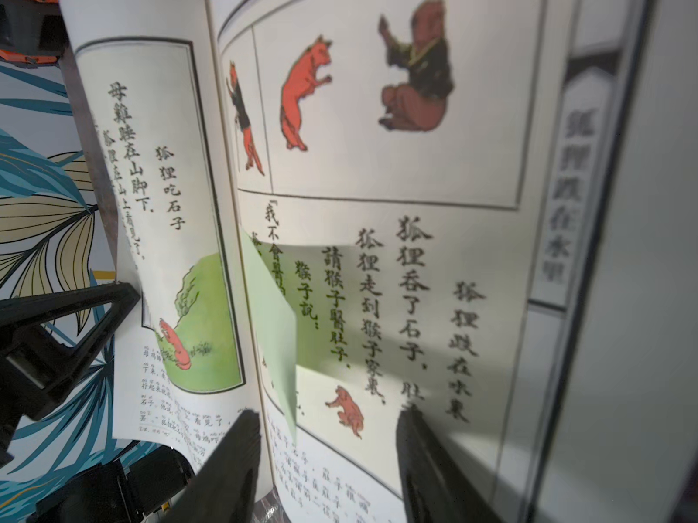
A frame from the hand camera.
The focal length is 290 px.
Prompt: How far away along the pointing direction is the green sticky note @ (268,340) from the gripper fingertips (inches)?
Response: Approx. 1.5 in.

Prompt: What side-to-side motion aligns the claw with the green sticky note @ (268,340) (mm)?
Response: 27 mm to the left.

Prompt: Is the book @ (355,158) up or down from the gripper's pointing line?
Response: Up.

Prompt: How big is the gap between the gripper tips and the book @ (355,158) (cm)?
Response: Approx. 7.8 cm.

